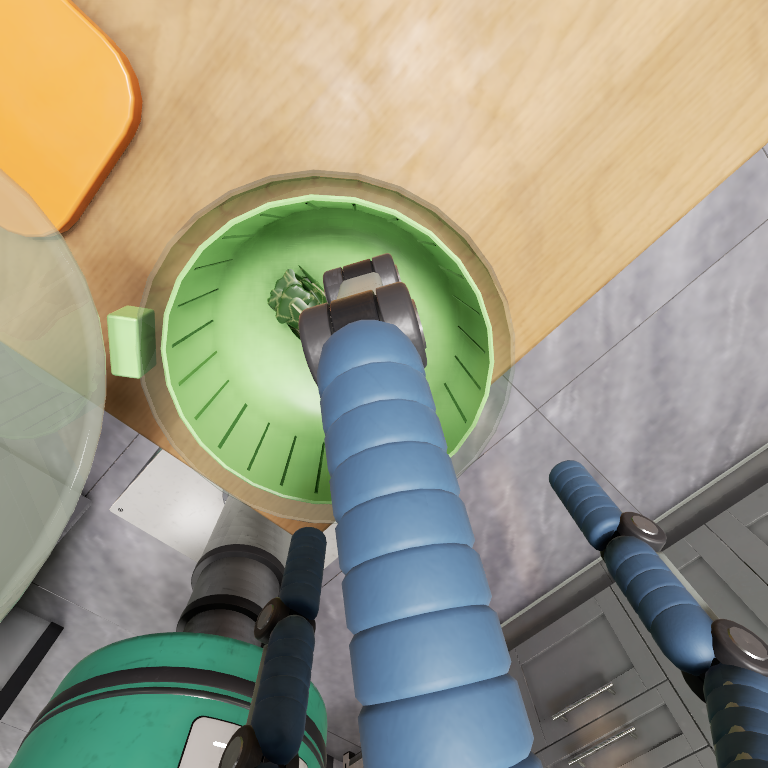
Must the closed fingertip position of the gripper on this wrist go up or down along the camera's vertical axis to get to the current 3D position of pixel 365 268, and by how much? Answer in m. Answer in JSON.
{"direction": "up", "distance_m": 0.054}

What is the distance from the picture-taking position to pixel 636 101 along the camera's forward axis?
0.32 meters

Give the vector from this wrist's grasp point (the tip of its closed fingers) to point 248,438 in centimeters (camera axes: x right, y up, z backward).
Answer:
(-12.2, -1.8, -17.2)

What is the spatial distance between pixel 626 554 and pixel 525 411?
1.20 metres

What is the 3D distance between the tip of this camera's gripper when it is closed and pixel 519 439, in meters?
1.22

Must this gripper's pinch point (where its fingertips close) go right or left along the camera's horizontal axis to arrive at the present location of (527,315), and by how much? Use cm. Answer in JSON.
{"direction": "right", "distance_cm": 11.5}

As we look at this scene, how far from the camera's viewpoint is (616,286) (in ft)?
3.75

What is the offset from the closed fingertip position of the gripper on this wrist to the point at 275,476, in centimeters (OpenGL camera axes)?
(-9.7, -4.5, -15.9)

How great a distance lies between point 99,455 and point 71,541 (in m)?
0.37

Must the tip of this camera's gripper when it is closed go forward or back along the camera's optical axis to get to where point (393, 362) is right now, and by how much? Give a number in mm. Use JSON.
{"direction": "back", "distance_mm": 116}

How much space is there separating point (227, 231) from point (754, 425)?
1660 mm

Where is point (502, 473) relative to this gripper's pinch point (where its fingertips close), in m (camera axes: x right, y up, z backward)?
(0.362, -0.258, -1.195)

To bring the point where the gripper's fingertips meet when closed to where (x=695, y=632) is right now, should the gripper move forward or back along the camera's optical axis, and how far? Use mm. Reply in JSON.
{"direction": "back", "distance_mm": 61}

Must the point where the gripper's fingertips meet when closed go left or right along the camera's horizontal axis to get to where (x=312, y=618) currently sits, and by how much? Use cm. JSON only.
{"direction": "left", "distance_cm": 4.0}

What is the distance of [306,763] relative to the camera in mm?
464

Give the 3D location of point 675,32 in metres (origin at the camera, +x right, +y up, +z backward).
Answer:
(0.207, 0.250, -0.307)

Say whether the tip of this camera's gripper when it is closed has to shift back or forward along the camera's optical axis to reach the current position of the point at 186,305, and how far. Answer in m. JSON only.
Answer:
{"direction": "forward", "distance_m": 0.111}

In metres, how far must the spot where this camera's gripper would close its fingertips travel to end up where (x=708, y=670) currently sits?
0.10

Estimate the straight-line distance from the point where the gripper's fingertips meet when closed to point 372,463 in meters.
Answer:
0.13

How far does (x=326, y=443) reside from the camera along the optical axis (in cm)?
5.6
